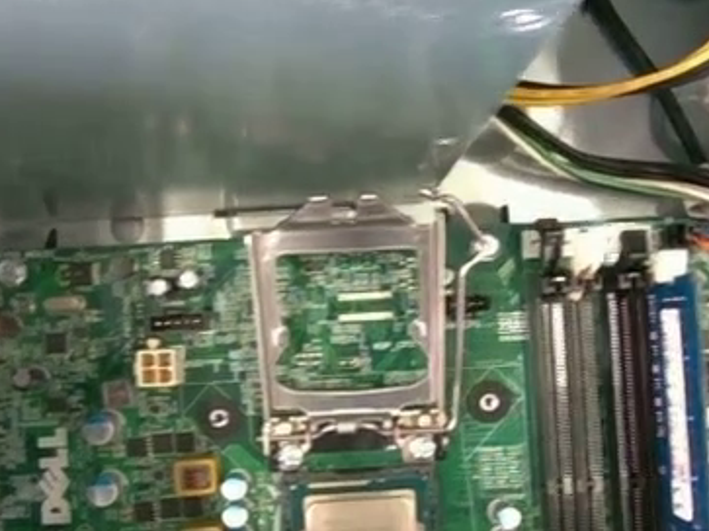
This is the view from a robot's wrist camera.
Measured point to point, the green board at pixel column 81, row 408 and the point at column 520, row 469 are 12 cm apart.
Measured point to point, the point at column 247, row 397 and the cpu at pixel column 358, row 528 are 5 cm apart.
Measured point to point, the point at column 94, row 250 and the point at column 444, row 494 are 12 cm apart.
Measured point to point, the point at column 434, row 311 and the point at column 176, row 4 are 12 cm apart.
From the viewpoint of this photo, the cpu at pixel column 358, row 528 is 21 cm away.
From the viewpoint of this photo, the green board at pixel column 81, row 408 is 21 cm away.
